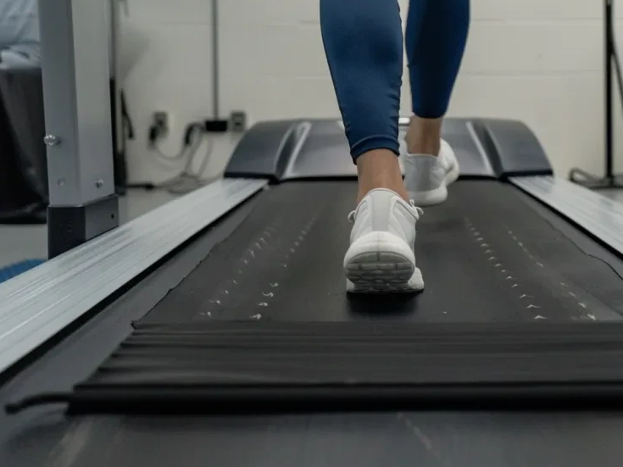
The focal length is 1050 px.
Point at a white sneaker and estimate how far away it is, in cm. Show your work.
Pixel: (383, 246)
Edges: (381, 292), (385, 188)
Span in the image = √((385 - 381)² + (292 - 188)²) = 104 px
Real span ≈ 12.0 cm
Distance = focal length · real span / span in the image = 1050 · 12.0 / 104 = 121.2 cm
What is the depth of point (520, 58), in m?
3.337
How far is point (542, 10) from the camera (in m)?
3.326
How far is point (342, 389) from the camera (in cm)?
104.2
